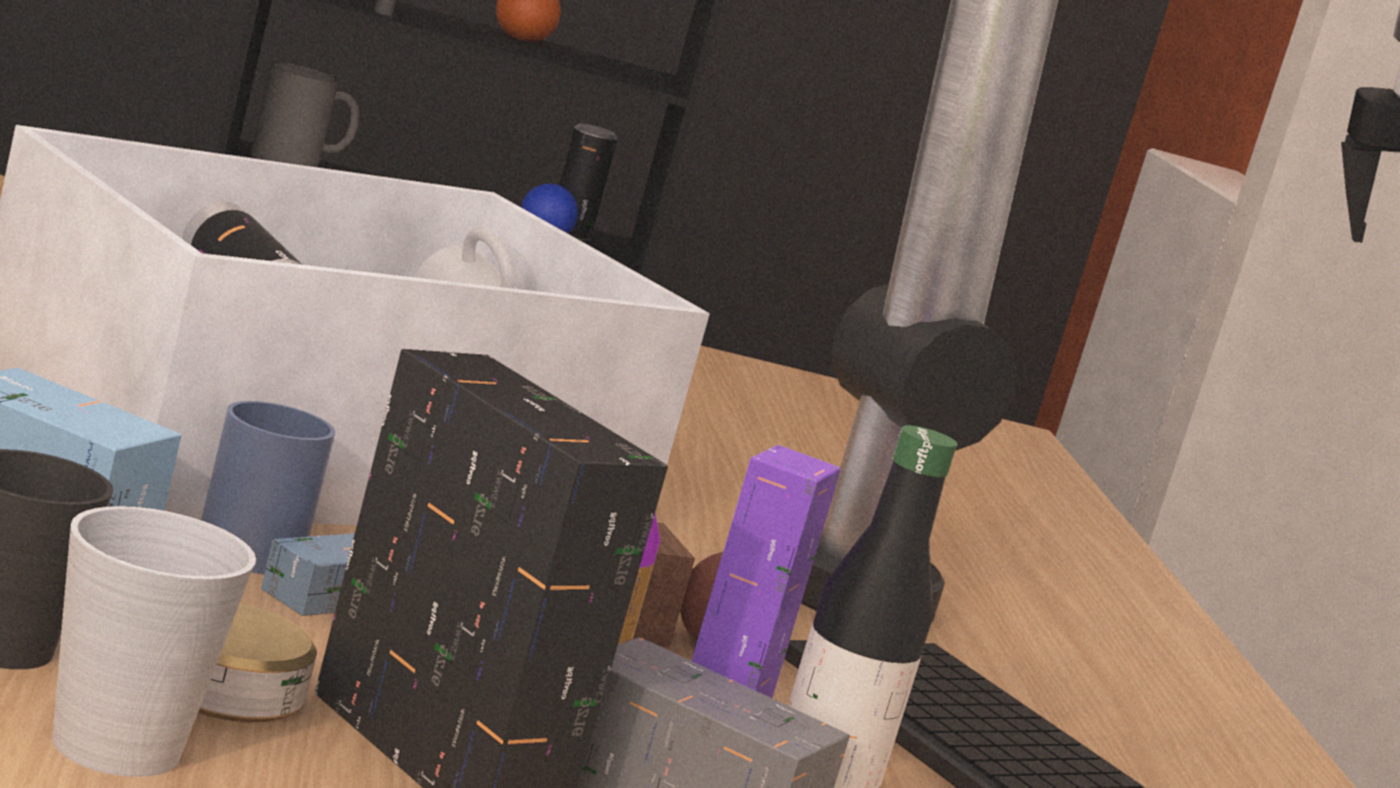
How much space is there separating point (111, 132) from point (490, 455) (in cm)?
308.9

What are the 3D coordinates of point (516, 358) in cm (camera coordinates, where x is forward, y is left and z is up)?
(164.1, 12.3, 2.4)

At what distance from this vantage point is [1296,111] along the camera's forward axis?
2.76 metres

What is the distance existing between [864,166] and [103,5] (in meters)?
1.32

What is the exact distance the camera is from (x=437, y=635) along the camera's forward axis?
124.2cm

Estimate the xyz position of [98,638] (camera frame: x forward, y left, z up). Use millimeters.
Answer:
(1144, 281, -114)

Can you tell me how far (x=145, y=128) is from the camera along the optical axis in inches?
162.92

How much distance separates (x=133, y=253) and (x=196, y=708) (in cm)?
44.7

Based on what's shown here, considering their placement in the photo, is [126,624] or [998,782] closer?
[126,624]

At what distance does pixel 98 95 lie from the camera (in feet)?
13.51

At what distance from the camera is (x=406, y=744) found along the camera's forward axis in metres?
1.26

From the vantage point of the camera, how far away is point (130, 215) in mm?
1548

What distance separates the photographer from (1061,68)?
423.3 cm

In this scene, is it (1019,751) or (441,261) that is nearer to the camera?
(1019,751)

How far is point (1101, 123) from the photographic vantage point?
4.26m

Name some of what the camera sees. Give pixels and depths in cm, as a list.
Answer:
- bottle (877, 614): 126.5 cm
- mug (268, 474): 146.0 cm

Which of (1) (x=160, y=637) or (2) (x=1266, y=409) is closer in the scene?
(1) (x=160, y=637)

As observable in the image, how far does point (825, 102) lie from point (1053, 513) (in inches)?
84.72
